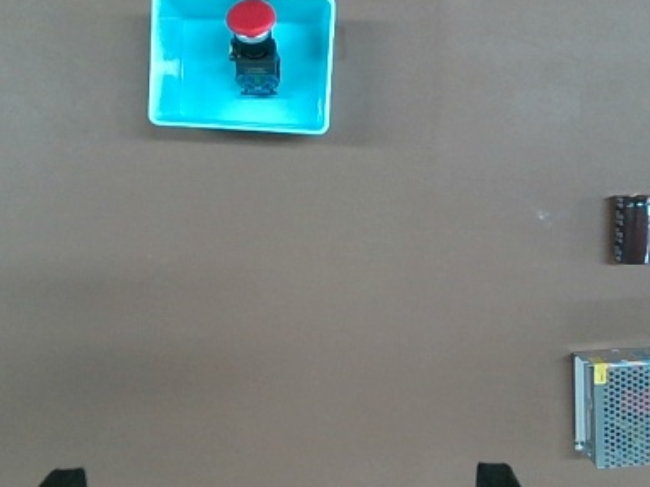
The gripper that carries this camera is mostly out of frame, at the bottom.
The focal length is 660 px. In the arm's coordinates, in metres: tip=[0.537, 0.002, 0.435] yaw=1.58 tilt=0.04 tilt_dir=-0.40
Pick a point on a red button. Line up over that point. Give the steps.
Red button: pixel (252, 17)
Going straight down, the gripper lands at: (324, 242)
Error right in the image ≈ -0.048 m
Error up in the image ≈ 0.182 m
Image right, in the arm's axes = (cos(yaw), sin(yaw)) = (cos(1.58), sin(1.58)) = (-0.009, 1.000)
Image up, in the arm's axes = (-sin(yaw), cos(yaw)) = (-1.000, -0.009)
Move = error right * image right + error up * image up = -0.048 * (-0.009, 1.000) + 0.182 * (-1.000, -0.009) = (-0.182, -0.050) m
Target = tip + move = (0.537, 0.002) + (-0.182, -0.050) = (0.355, -0.048) m
Distance to move = sqrt((-0.182)^2 + (-0.050)^2) = 0.189 m
Lined up to begin with (within 0.02 m)? 0.189 >= 0.02, so no
